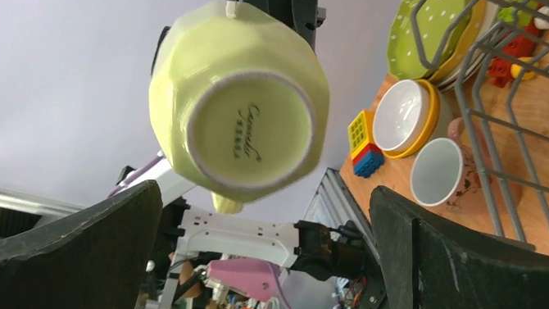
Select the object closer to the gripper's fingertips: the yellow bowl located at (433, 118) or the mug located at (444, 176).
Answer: The mug.
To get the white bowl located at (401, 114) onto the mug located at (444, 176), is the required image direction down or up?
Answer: Down.
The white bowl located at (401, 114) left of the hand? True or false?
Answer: False.
